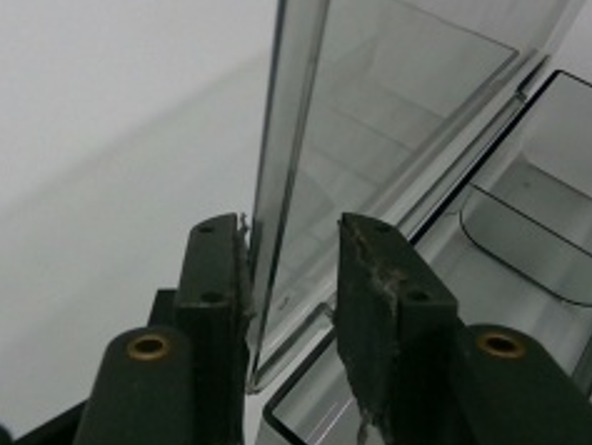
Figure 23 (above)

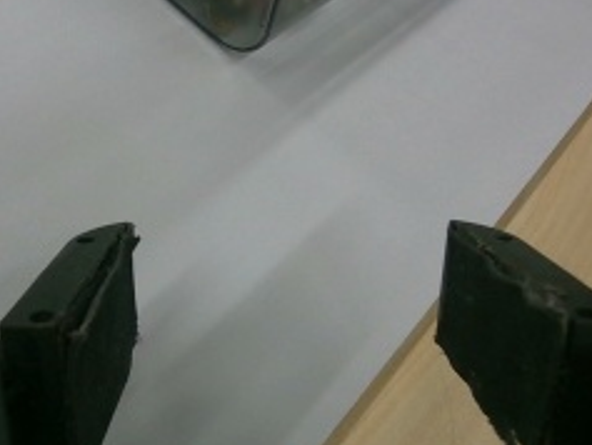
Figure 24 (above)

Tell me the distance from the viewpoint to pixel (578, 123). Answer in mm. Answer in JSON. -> {"value_mm": 192}
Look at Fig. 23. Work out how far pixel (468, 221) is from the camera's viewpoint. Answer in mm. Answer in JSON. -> {"value_mm": 223}
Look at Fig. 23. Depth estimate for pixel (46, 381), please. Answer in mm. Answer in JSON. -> {"value_mm": 159}
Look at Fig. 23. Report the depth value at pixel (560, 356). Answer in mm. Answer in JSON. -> {"value_mm": 193}
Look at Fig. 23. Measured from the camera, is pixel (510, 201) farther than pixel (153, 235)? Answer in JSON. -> {"value": true}
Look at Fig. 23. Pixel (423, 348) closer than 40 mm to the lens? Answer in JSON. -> {"value": false}
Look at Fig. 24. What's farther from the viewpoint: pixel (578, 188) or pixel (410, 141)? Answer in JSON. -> {"value": "pixel (578, 188)"}
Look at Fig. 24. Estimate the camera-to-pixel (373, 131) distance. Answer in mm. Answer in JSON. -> {"value_mm": 159}
